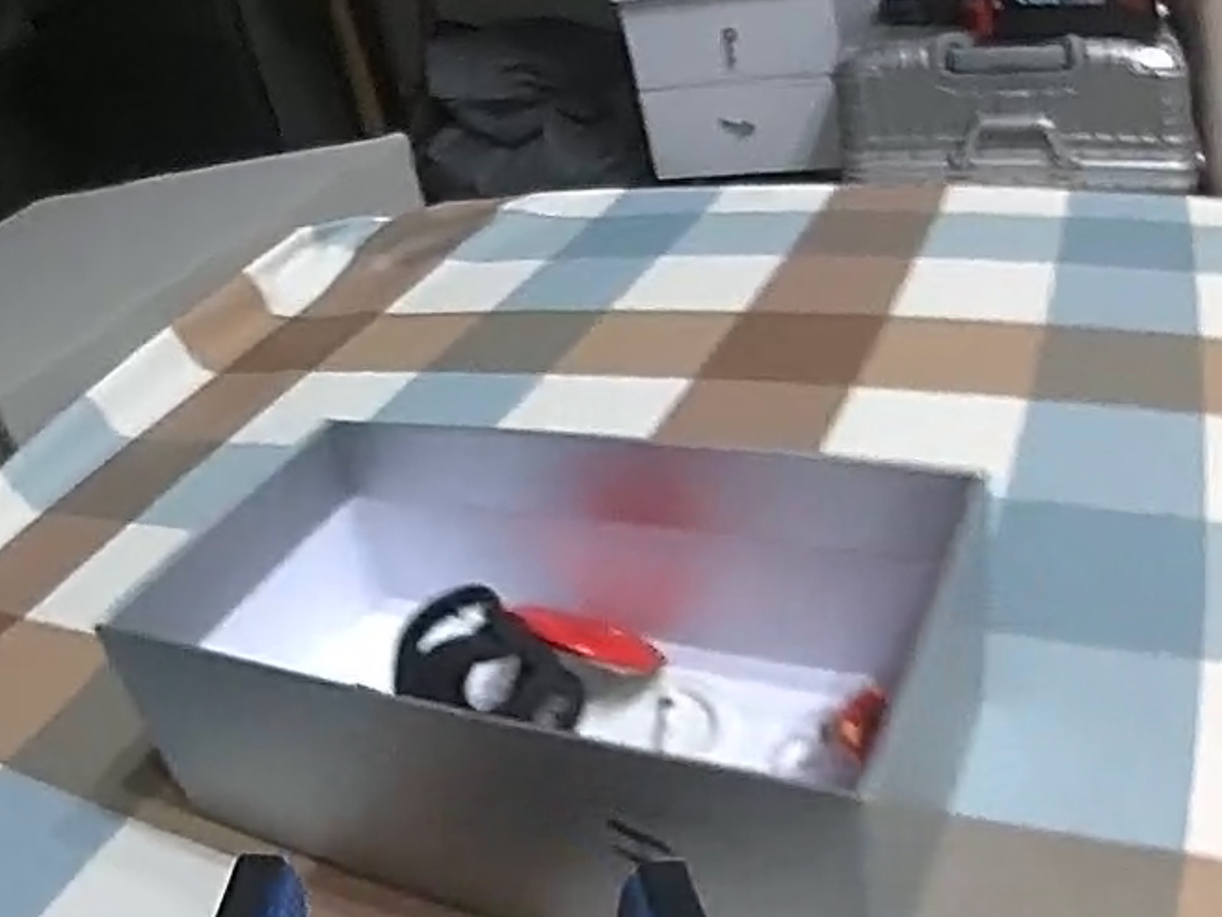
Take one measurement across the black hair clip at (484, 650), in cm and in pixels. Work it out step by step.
True span ≈ 3.9 cm
Edges: (405, 632), (570, 670)
Span in pixels = √((570 - 405)² + (670 - 632)²) = 169 px
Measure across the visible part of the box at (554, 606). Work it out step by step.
True span ≈ 11.6 cm
Edges: (472, 910), (601, 438)
Span in pixels = √((601 - 472)² + (910 - 438)²) = 489 px
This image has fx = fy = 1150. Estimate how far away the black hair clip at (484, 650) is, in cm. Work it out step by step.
Distance = focal length · true span / span in pixels = 1150 · 3.9 / 169 = 26.5 cm
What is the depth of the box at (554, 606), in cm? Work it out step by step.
Distance = focal length · true span / span in pixels = 1150 · 11.6 / 489 = 27.3 cm
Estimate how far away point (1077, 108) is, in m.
1.164
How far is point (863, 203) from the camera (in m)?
0.537
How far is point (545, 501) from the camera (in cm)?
29.3
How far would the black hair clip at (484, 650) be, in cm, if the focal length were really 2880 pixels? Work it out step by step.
Distance = focal length · true span / span in pixels = 2880 · 3.9 / 169 = 66.5 cm
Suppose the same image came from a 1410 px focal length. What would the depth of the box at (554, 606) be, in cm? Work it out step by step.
Distance = focal length · true span / span in pixels = 1410 · 11.6 / 489 = 33.4 cm
